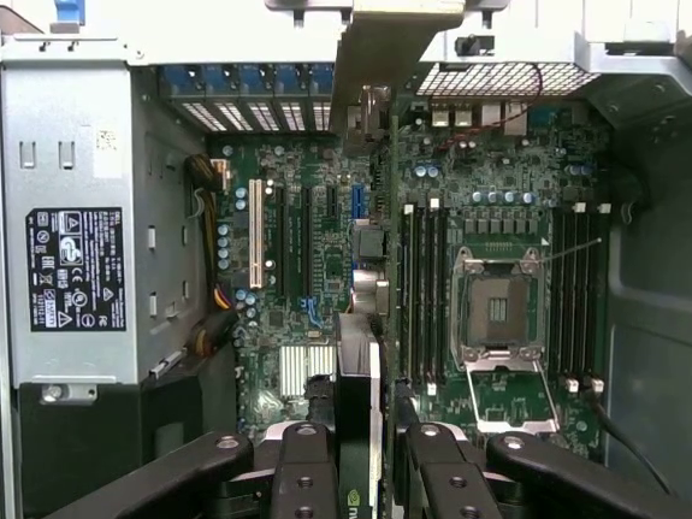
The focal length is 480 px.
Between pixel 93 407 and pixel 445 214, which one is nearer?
pixel 93 407

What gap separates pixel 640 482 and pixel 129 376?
36.3 cm

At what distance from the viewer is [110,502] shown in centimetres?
8.0

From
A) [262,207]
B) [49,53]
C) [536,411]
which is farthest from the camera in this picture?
[536,411]

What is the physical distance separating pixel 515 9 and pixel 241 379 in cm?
38.6

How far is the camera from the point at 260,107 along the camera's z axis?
0.299 meters

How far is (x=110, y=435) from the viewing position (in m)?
0.242

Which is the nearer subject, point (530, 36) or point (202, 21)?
point (530, 36)

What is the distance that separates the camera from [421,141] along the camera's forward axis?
1.244 feet

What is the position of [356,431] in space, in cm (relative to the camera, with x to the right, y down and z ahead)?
(0.3, 4.3, 11.9)

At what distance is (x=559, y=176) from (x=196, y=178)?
0.283m

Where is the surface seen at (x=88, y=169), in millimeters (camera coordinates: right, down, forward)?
(-131, -46, 235)

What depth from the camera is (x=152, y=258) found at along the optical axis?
0.869 feet

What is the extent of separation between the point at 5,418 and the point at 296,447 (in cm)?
22.3

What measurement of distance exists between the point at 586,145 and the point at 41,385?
0.415 meters

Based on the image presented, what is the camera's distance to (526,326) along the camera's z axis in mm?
392

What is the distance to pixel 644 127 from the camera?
332 millimetres

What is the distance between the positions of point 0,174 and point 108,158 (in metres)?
0.055

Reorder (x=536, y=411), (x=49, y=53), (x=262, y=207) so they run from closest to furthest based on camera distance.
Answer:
1. (x=49, y=53)
2. (x=262, y=207)
3. (x=536, y=411)

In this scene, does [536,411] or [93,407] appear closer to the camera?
[93,407]

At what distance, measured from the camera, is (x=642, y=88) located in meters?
0.286

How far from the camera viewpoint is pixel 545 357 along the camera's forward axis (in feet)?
1.293

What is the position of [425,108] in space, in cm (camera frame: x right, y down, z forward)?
(6.0, -11.4, 36.0)
